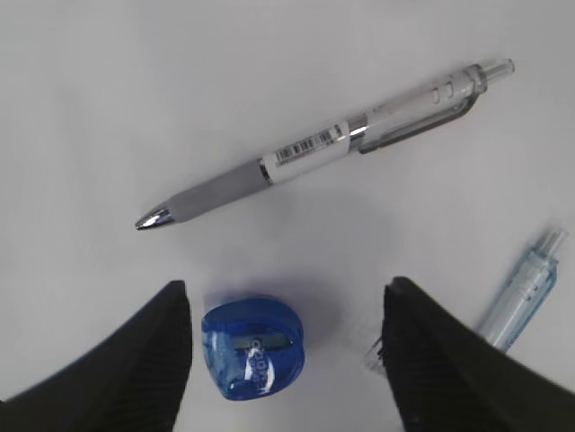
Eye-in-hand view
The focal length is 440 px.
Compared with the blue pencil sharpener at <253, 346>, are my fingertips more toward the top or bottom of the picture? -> Top
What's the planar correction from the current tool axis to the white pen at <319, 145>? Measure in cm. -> Right by 1.4 centimeters, then up by 2.5 centimeters
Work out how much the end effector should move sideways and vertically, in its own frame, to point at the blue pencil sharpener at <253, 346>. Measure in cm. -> Left by 1.2 centimeters, then down by 4.7 centimeters
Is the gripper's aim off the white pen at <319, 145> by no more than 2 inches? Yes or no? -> Yes
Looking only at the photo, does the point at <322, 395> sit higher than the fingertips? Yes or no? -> No
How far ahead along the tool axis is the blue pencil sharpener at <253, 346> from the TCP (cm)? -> Approx. 3.1 centimeters
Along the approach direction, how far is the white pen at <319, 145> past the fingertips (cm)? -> Approx. 5.3 centimeters
